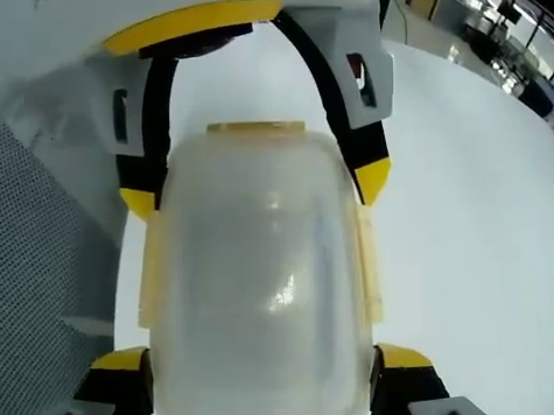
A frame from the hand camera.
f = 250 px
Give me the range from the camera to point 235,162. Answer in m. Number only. 0.148
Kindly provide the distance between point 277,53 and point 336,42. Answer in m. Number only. 0.309
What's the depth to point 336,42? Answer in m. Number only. 0.070
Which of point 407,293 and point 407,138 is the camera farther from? point 407,138
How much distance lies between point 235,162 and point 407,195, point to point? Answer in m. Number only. 0.173
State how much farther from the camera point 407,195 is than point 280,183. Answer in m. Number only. 0.074
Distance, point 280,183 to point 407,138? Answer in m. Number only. 0.202
